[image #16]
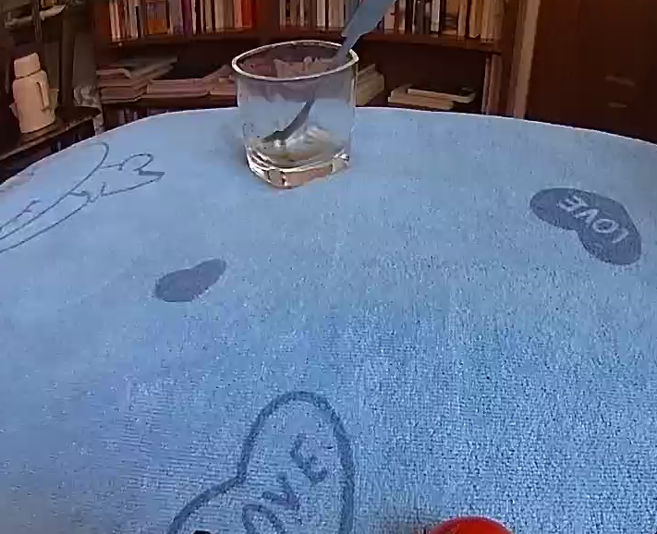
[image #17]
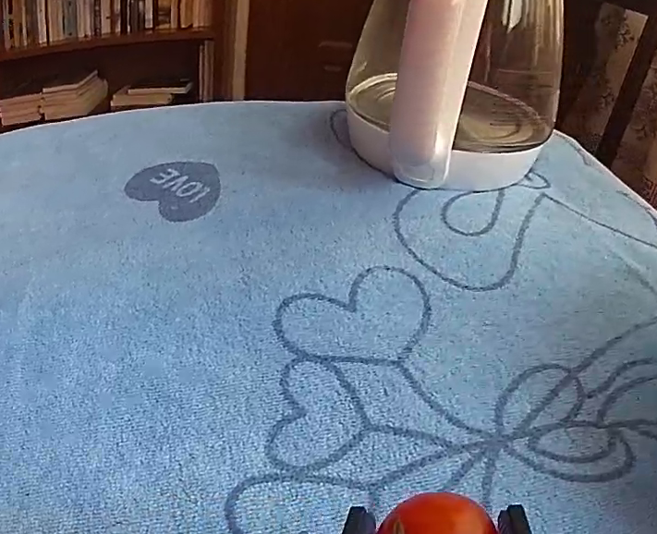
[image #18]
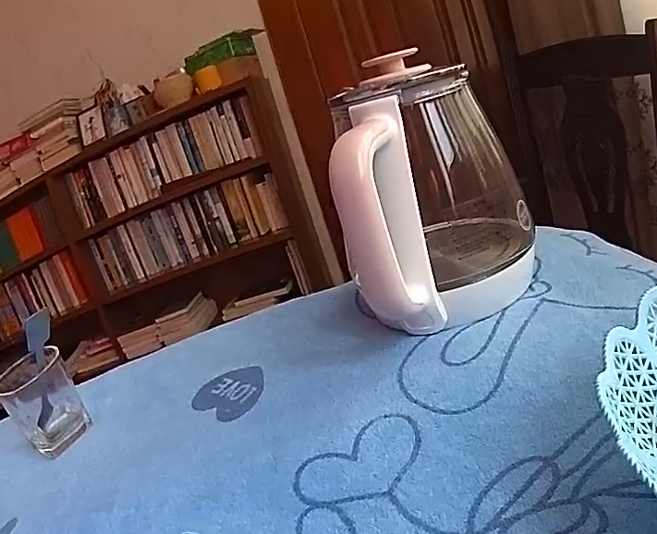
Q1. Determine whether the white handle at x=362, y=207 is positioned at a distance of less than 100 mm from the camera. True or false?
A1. False

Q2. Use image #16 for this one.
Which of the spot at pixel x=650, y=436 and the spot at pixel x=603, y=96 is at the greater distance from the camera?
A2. spot at pixel x=603, y=96

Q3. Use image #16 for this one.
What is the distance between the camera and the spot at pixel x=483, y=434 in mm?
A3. 182

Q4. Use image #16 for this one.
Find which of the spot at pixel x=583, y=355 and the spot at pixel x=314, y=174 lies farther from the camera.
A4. spot at pixel x=314, y=174

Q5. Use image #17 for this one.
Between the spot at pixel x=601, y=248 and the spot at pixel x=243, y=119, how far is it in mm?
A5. 286

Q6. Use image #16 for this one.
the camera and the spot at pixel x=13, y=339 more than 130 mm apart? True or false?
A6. True

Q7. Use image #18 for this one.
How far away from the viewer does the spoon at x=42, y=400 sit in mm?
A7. 441

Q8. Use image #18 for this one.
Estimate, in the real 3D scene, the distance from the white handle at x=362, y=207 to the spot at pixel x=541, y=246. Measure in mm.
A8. 230

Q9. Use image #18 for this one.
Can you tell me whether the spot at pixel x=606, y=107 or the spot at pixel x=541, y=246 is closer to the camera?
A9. spot at pixel x=541, y=246

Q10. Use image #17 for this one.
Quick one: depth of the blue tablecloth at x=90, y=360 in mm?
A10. 231

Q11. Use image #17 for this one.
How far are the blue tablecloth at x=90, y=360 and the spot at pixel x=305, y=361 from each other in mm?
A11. 95

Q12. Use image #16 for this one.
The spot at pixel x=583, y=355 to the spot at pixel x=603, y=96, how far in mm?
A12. 1795

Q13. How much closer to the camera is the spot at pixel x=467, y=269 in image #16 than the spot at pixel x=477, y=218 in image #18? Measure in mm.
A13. 143

